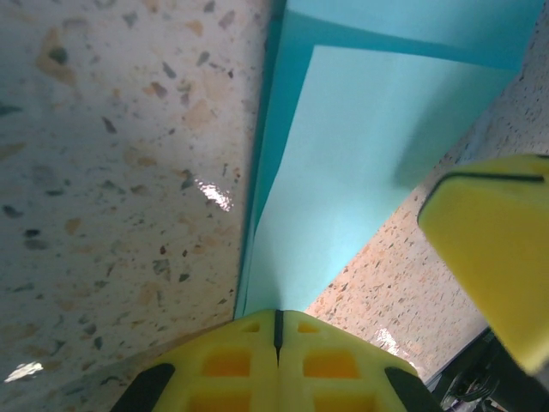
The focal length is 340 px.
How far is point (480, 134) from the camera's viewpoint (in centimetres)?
12.9

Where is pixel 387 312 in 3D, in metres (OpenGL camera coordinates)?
(0.050, -0.048, -0.148)

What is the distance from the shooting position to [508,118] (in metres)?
0.14

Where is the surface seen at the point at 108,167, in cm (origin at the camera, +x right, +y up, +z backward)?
(-2.5, 0.6, -5.0)

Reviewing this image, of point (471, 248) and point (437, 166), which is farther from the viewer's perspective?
point (437, 166)

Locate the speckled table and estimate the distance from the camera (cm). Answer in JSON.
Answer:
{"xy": [111, 172], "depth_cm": 5.1}

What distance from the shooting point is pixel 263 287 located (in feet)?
0.28

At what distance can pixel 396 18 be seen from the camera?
0.07 meters

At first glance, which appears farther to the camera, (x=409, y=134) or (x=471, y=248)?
(x=409, y=134)

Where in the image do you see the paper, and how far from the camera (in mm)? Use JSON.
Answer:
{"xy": [360, 154], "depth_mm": 84}

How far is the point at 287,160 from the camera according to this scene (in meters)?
0.07

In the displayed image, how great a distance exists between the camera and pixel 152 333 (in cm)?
6.9

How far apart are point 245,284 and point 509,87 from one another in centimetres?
12.6

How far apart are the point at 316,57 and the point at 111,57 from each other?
3.7 centimetres

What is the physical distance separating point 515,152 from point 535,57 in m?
0.05

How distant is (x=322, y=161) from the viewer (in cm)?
7.6

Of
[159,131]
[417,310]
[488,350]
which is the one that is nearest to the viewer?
[159,131]

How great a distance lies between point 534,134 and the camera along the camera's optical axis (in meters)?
0.17

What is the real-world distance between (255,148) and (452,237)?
0.05m
